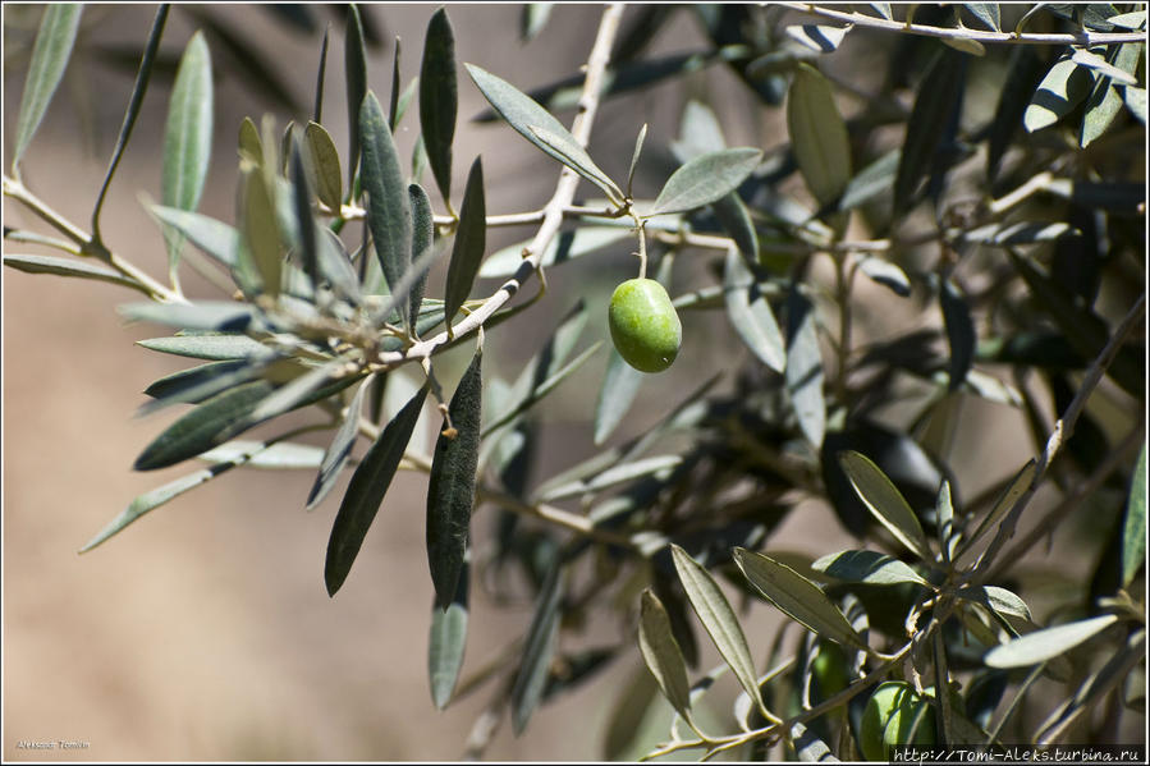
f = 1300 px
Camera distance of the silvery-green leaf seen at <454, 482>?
27.7 cm.
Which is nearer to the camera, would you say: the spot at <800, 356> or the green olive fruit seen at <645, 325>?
The green olive fruit seen at <645, 325>.
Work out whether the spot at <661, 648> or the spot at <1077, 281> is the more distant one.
The spot at <1077, 281>.
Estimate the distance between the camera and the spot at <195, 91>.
35.0 cm.
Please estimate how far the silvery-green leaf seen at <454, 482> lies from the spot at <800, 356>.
12.4 cm.
